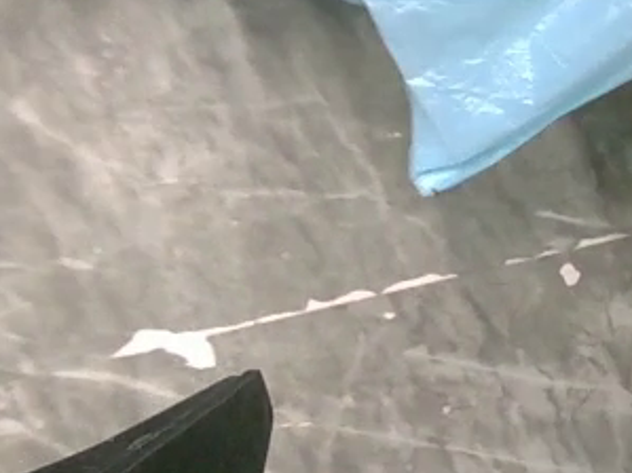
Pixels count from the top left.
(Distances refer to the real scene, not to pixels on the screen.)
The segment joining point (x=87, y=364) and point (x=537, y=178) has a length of 0.16 m.
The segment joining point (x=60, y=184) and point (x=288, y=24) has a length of 0.09 m.
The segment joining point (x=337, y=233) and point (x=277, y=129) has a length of 0.04 m.
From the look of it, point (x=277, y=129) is 0.31 m from the camera.
